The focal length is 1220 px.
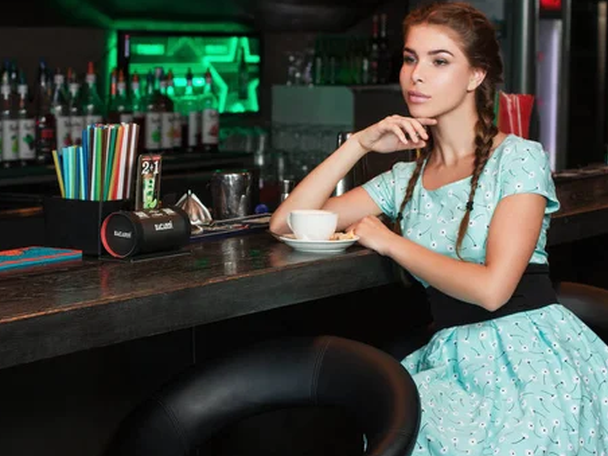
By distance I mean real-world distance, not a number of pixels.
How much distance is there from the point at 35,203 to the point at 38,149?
518 millimetres

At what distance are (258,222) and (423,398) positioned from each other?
708 mm

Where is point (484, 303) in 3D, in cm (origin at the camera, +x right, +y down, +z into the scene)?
(33, 14, 222)

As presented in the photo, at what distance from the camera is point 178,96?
5.37 m

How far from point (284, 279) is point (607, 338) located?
32.2 inches

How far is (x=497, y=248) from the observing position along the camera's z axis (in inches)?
88.3

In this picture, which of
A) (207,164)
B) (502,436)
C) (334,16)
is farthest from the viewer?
(334,16)

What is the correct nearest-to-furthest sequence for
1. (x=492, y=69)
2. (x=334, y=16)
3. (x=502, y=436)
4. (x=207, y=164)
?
(x=502, y=436) → (x=492, y=69) → (x=207, y=164) → (x=334, y=16)

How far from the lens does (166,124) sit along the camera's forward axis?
501 cm

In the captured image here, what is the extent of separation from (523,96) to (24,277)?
181cm

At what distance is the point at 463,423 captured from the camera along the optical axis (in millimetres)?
2137

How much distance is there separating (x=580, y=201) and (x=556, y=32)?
353 cm

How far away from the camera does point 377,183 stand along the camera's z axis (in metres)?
2.62

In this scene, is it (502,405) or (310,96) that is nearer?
(502,405)

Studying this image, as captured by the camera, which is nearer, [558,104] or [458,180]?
[458,180]

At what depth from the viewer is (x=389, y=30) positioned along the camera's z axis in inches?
248

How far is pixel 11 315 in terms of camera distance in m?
1.66

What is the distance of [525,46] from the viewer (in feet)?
20.3

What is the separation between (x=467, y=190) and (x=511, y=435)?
53cm

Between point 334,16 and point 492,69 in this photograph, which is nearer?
point 492,69

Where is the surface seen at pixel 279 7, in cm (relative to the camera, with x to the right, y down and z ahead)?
(-12, -103, 570)

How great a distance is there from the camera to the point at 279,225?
2.54 meters

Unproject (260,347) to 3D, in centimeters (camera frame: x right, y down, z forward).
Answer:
(-7, 20, 202)
